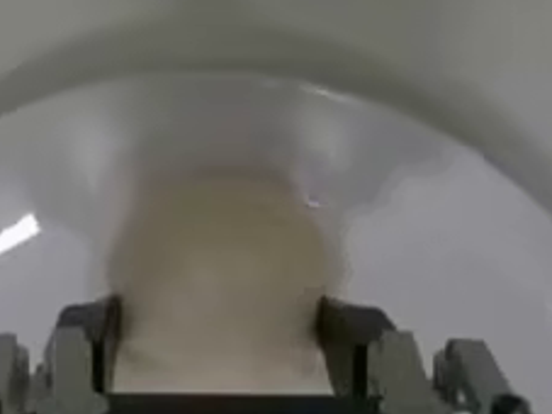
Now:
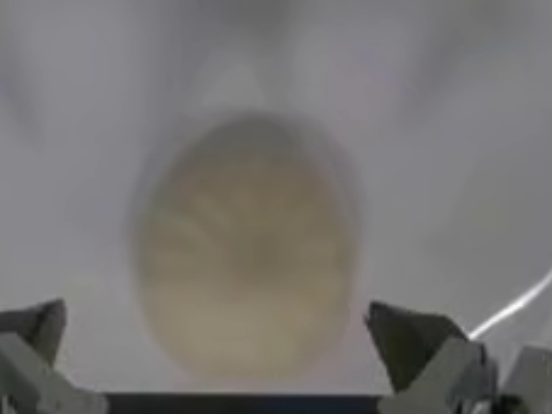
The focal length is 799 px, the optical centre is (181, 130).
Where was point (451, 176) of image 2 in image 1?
out of view
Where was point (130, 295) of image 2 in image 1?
out of view
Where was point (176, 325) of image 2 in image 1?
out of view
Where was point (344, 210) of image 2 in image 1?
out of view
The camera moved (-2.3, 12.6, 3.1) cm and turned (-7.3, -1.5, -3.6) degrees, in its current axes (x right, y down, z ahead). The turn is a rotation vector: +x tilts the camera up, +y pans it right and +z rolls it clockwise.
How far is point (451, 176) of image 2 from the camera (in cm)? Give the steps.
In image 1: out of view, so can't triangulate
Estimated depth ~ 28.9 cm
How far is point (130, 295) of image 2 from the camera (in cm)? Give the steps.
In image 1: out of view, so can't triangulate
Estimated depth ~ 28.5 cm
